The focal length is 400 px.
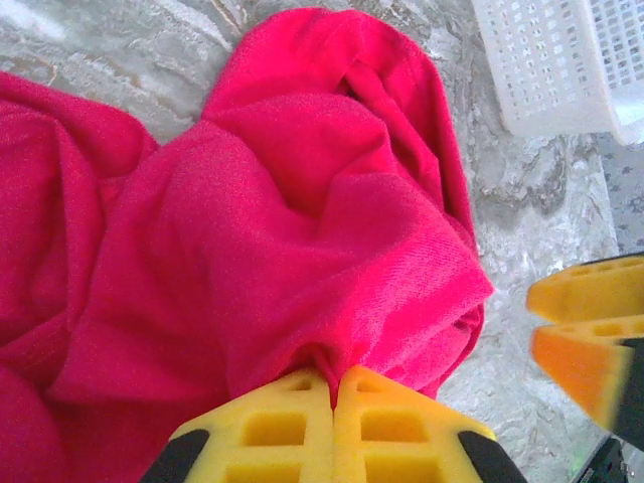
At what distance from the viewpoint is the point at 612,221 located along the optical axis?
1.894ft

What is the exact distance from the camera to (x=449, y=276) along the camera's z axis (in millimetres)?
112

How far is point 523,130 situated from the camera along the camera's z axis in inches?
15.56

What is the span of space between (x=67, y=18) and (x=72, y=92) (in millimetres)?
35

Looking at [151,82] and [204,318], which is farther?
[151,82]

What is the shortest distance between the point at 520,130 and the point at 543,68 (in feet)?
0.214

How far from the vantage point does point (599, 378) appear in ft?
0.472

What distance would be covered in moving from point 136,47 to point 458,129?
27.2 cm

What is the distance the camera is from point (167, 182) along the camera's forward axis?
168 mm

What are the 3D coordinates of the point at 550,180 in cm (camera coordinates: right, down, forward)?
(26.7, -7.3, 46.7)

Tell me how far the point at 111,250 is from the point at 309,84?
15.4cm

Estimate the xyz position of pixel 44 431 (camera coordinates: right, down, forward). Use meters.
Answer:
(-0.096, 0.064, 0.133)

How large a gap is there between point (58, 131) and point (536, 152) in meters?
0.462

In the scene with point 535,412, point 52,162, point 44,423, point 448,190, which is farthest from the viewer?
point 535,412

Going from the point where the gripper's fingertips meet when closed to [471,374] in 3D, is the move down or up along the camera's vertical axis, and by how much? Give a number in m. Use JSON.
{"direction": "down", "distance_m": 0.079}

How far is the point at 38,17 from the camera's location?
0.175 metres

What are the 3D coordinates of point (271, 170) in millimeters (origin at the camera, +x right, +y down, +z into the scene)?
(-28, -36, 201)

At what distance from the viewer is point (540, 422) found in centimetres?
39.8

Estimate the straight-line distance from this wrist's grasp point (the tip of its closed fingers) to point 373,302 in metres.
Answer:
0.023

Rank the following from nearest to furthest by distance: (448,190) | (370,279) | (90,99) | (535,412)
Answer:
(370,279) → (90,99) → (448,190) → (535,412)

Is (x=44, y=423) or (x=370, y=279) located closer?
(x=370, y=279)

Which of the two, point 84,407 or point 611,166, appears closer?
point 84,407

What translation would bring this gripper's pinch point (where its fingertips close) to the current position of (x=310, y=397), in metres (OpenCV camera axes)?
(-0.004, -0.006, -0.018)

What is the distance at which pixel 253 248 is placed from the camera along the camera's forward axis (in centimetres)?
13.1

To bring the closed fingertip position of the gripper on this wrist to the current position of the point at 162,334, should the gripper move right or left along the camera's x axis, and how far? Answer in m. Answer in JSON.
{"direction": "left", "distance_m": 0.067}

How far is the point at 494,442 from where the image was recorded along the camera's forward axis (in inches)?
2.38

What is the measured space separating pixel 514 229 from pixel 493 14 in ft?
0.691
